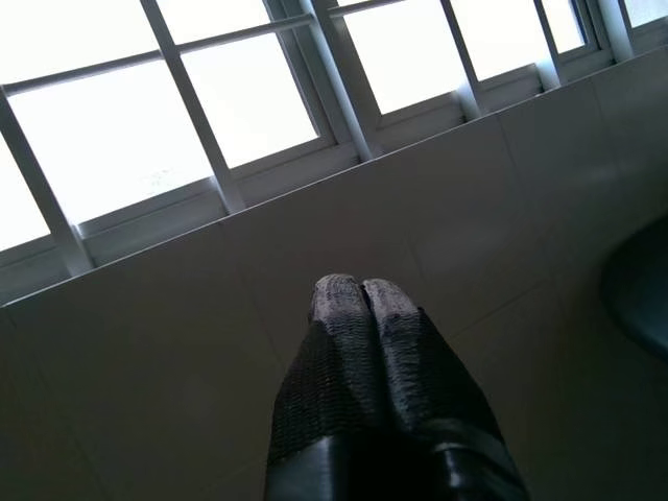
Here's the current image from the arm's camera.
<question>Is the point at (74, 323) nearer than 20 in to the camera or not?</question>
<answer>Yes</answer>
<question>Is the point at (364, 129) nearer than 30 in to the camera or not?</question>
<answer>Yes</answer>
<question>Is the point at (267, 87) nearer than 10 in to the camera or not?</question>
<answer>No</answer>
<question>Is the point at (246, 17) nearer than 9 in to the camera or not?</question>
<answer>No</answer>
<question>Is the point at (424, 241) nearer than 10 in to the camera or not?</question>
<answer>No</answer>
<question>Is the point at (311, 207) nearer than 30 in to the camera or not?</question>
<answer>Yes</answer>
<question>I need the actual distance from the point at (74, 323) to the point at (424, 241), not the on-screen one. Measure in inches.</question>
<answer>14.8 in</answer>
